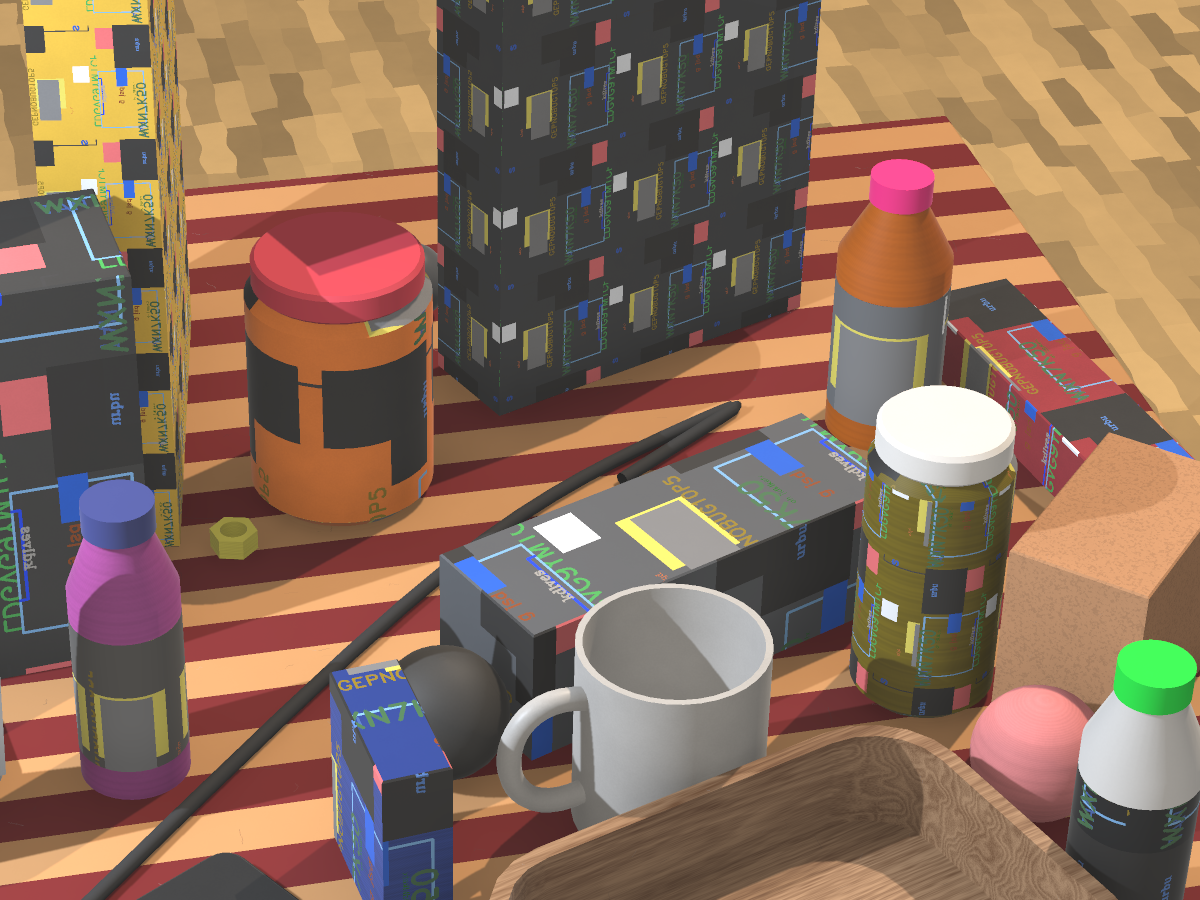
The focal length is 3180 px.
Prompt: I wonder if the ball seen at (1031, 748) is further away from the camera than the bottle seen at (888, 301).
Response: nope

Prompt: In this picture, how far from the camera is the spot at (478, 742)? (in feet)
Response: 4.3 feet

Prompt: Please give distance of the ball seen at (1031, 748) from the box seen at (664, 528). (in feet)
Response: 0.6 feet

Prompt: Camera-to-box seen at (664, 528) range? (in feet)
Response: 4.5 feet

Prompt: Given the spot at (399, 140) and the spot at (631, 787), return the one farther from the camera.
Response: the spot at (399, 140)

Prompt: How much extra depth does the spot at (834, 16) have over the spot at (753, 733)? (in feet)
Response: 7.8 feet

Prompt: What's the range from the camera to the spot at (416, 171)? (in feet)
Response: 5.8 feet

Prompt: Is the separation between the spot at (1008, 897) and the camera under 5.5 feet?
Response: yep

